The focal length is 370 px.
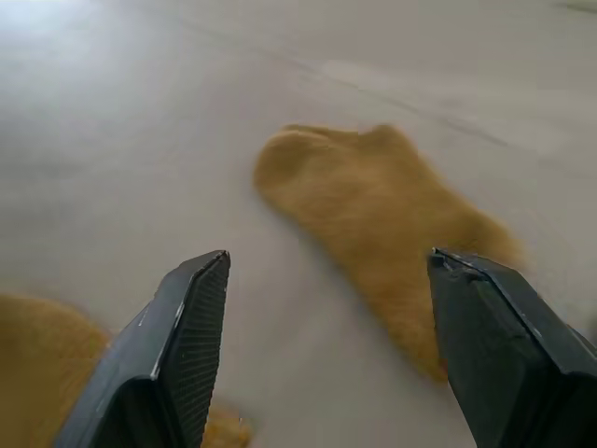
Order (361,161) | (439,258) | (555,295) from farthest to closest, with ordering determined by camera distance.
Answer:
(361,161) > (555,295) > (439,258)

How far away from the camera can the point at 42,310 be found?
168 millimetres

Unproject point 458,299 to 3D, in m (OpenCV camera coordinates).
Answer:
(0.036, 0.016, 0.080)

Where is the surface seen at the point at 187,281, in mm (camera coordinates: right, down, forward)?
(-22, 12, 75)

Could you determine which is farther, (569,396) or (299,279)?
(299,279)

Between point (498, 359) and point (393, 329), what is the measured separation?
8.2 centimetres

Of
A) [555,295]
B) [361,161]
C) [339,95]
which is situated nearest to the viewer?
[555,295]

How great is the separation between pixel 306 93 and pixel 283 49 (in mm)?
73

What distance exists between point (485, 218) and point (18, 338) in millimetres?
215

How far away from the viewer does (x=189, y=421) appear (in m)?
0.067

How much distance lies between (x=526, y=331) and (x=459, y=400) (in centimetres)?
2.5

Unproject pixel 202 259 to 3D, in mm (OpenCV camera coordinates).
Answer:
(-22, 8, 90)

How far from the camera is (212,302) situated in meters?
0.084

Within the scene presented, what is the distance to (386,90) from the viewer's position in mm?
262

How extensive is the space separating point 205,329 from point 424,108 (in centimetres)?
22.3

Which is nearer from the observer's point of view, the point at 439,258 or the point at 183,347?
the point at 183,347

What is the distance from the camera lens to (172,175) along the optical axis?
0.227 metres

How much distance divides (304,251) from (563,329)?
129 mm

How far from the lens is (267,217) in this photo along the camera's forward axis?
0.199 meters

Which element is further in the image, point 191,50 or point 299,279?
point 191,50

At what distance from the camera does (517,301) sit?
67 millimetres

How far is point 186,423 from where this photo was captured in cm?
6.5

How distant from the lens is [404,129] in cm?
23.5
